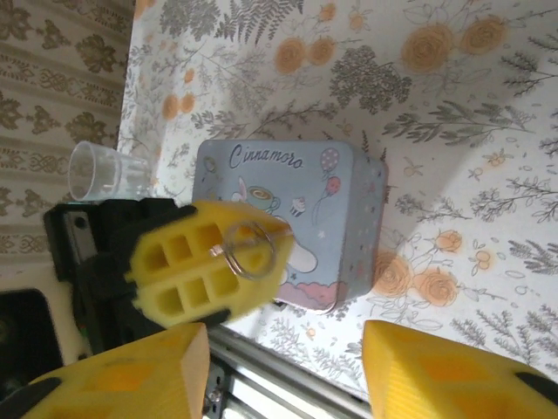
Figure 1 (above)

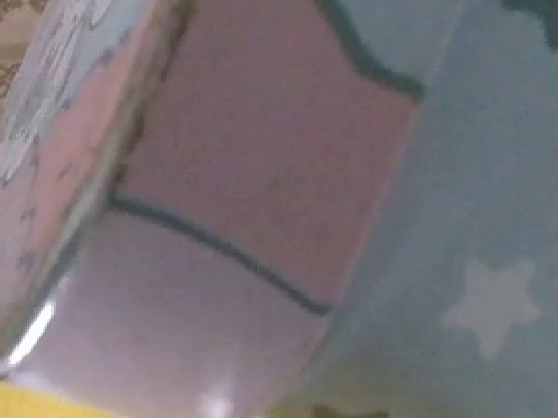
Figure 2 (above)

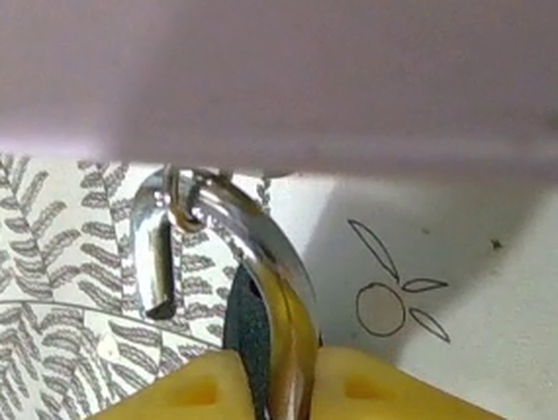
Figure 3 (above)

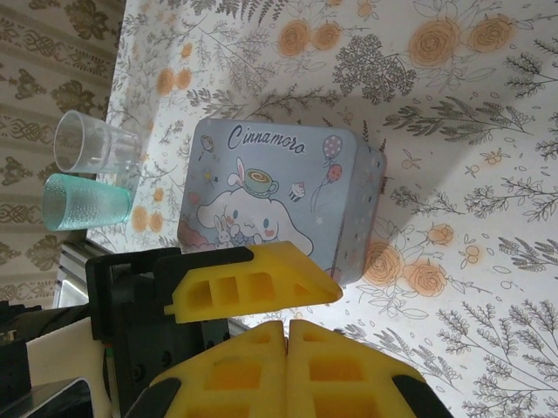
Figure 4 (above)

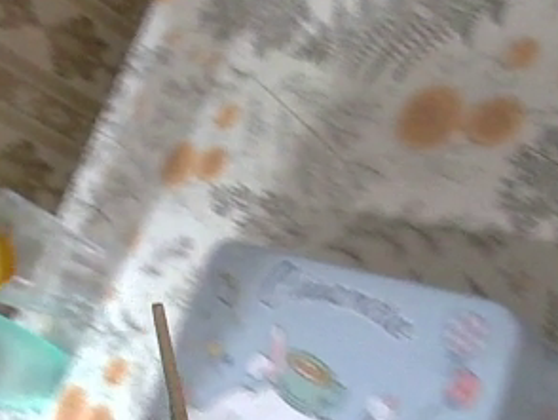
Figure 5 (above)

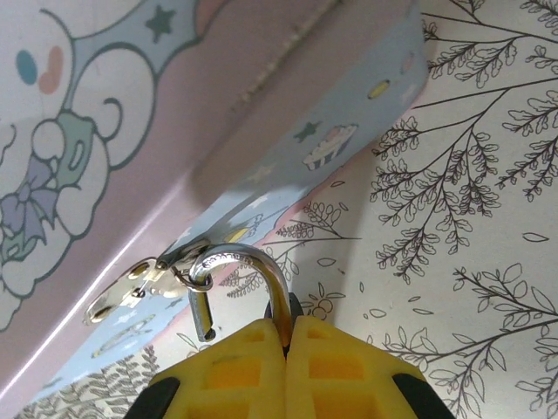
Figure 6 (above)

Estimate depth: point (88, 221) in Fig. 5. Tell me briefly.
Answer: Point (88, 221) in Fig. 5 is at a depth of 24.7 inches.
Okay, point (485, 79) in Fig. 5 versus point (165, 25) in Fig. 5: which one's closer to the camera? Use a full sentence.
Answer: The nearer to the camera, of point (485, 79) in Fig. 5 and point (165, 25) in Fig. 5, is point (485, 79) in Fig. 5.
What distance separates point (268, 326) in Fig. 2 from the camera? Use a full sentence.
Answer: In camera coordinates, point (268, 326) in Fig. 2 has a depth of 2.6 inches.
